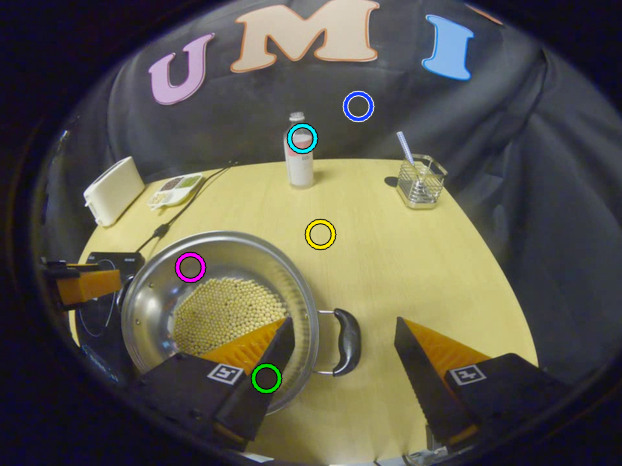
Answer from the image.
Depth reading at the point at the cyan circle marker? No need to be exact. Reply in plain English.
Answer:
The depth of the point at the cyan circle marker is 39 cm.
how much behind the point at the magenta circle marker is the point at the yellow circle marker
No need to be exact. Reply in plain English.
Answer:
Seen from the camera, the point at the yellow circle marker lies further off than the point at the magenta circle marker by about 9 cm.
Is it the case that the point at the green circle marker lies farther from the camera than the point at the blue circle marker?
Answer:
no
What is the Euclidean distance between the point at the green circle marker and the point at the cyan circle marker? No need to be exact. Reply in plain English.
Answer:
In the real scene, the point at the green circle marker and the point at the cyan circle marker are separated by 43 cm, point to point.
